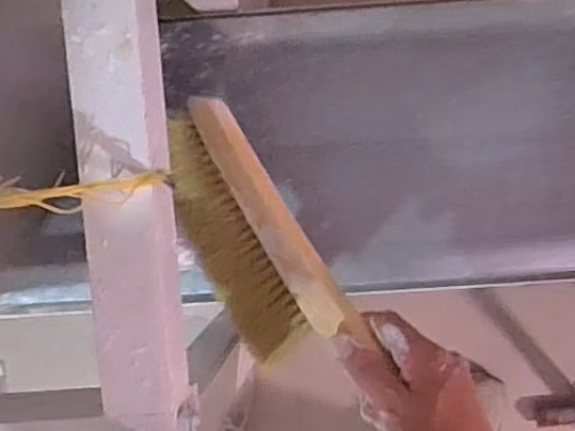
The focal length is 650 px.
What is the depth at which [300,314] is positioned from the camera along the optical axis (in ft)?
1.630

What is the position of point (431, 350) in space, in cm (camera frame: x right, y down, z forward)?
(10.1, 9.4, 44.0)

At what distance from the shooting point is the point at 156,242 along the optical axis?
0.366 meters

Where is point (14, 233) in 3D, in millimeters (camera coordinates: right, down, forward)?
(-267, 17, 683)

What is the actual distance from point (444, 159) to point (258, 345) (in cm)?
26.1

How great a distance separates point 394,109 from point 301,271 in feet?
0.736

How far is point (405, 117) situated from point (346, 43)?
0.093m

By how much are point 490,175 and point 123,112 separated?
0.388m

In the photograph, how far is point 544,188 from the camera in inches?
23.94

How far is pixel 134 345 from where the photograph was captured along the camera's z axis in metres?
0.369

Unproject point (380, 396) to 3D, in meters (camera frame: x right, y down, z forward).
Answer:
(0.065, 0.124, 0.440)

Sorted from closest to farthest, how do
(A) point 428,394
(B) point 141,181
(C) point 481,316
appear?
1. (B) point 141,181
2. (A) point 428,394
3. (C) point 481,316

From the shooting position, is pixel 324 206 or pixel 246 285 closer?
pixel 246 285

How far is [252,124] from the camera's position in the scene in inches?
25.45

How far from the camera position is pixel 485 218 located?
61.8 centimetres

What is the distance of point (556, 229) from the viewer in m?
0.609

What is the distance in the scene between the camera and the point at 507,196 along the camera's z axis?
0.615m

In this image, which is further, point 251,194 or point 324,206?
point 324,206

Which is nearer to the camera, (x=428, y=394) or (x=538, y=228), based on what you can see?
(x=428, y=394)

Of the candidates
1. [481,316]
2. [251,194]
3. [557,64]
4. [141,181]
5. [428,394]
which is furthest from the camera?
[481,316]

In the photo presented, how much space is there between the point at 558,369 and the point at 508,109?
63.4cm

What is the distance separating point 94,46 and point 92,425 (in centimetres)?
20.8

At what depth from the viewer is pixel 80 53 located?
14.05 inches
